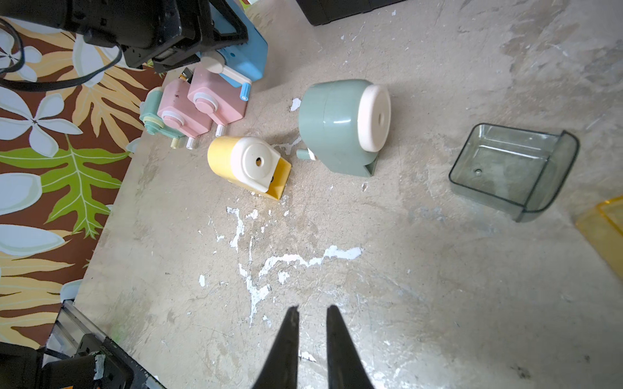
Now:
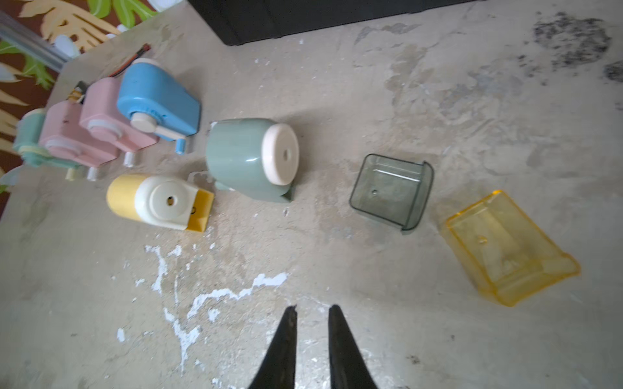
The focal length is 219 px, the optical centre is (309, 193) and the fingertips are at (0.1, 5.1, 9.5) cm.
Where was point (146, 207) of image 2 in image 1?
[239, 164]
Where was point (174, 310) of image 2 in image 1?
[247, 267]
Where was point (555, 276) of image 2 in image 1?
out of view
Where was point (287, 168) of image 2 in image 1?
[379, 134]
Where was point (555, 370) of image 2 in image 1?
out of view
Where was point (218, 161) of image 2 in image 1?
[310, 122]
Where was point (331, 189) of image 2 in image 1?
[420, 165]
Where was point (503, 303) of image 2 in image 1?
out of view
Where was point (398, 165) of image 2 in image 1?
[515, 140]
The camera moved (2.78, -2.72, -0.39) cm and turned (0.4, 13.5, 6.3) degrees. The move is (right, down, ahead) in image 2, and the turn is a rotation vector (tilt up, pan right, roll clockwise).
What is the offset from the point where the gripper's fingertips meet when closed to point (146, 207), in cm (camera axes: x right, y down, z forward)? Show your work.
Match in image 1: (239, 164)
Lens distortion: small, but non-square pixels can throw off triangulation
Estimated depth ≈ 19.7 cm
Right of the camera ≈ -14.8 cm
Down from the camera ≈ 1.1 cm
From the fingertips = (right, down, depth) - fingertips = (-14.8, 1.1, 19.7) - (0.1, 5.1, 9.5) = (-14.9, -4.0, 10.2) cm
Is that point where the fingertips would close? no
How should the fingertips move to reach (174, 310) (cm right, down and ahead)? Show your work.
Match in image 1: (247, 267)
Lens distortion: small, but non-square pixels can throw off triangulation
Estimated depth ≈ 25.4 cm
Right of the camera ≈ -15.8 cm
Down from the camera ≈ 12.7 cm
From the fingertips = (right, down, depth) - fingertips = (-15.8, 12.7, 25.4) - (0.1, 5.1, 9.5) = (-15.9, 7.6, 15.9) cm
Is that point where the fingertips would close? no
